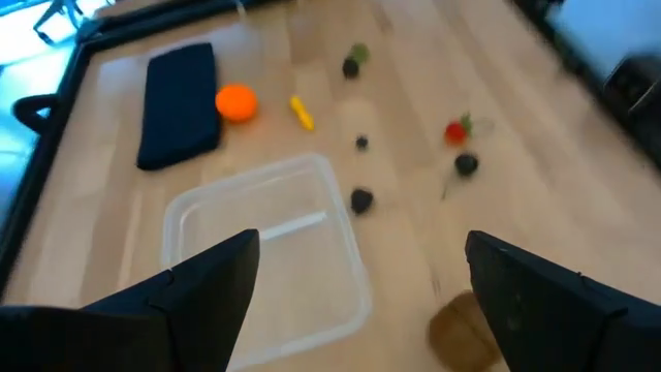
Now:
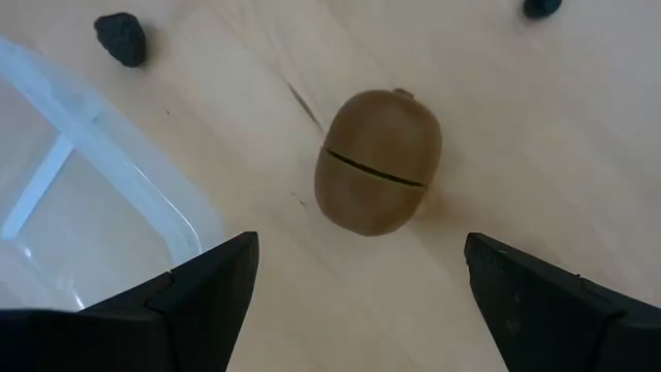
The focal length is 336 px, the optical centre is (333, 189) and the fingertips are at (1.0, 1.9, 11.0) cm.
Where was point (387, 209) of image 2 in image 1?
[474, 358]
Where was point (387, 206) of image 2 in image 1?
[474, 357]
